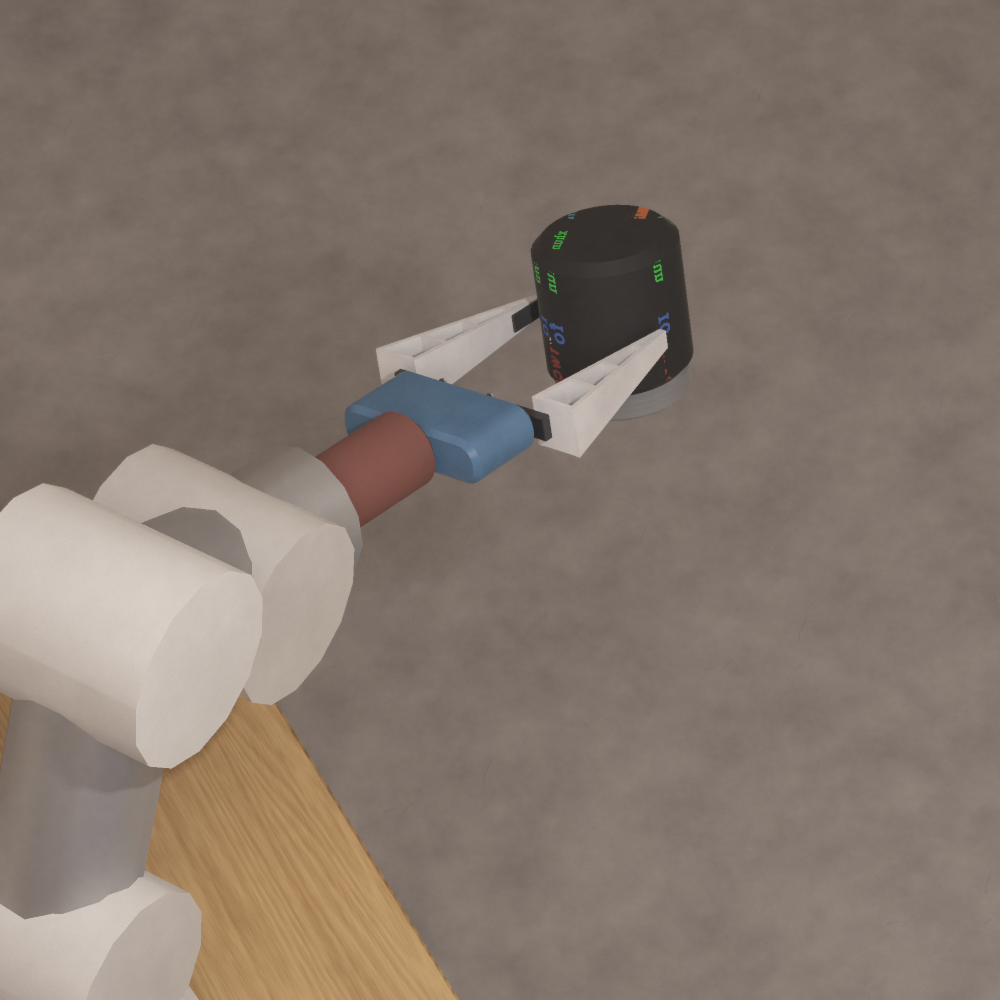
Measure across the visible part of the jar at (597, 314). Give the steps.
Actual span ≈ 8.0 cm
Opposite edges: (541, 323), (687, 302)
Span in pixels = √((687 − 541)² + (323 − 302)²) = 148 px
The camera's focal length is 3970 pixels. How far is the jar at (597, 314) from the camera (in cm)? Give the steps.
Distance = focal length × actual span ÷ span in pixels = 3970 × 8.0 ÷ 148 = 214.6 cm
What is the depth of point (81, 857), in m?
1.825
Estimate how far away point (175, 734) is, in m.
1.796
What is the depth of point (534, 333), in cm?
345.9
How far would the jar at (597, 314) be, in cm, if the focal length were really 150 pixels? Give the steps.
Distance = focal length × actual span ÷ span in pixels = 150 × 8.0 ÷ 148 = 8.1 cm
